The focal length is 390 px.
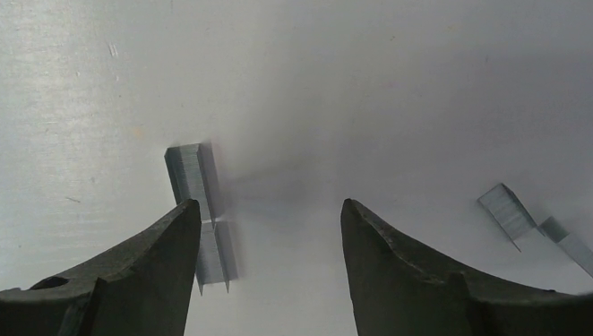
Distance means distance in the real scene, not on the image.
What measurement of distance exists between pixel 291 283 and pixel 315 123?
82 millimetres

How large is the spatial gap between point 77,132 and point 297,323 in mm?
138

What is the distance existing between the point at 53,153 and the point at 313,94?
10.2cm

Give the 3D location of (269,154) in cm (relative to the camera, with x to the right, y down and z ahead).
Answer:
(-1.1, -0.5, 15.2)

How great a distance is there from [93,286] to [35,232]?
116mm

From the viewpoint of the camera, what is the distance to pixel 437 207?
6.81 inches

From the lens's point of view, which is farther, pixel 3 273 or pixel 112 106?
pixel 3 273

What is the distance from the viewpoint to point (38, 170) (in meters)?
0.145

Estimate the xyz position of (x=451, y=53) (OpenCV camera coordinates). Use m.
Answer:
(0.056, -0.042, 0.142)

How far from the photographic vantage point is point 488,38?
0.141 meters

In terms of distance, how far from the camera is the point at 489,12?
137mm

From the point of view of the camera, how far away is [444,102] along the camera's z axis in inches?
5.92

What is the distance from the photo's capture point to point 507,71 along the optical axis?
147 millimetres

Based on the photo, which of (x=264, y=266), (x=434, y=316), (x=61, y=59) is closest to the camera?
(x=434, y=316)

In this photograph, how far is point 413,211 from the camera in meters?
0.173

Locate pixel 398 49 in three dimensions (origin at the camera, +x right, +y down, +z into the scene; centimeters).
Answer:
(3.6, -4.2, 13.9)

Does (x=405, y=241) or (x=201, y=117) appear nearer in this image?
(x=405, y=241)

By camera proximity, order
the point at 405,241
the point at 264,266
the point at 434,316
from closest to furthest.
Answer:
the point at 434,316 < the point at 405,241 < the point at 264,266

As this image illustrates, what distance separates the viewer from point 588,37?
0.475ft

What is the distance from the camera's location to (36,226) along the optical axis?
156mm

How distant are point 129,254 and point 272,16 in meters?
0.088

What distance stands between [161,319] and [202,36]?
0.090 m

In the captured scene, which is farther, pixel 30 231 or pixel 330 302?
pixel 330 302
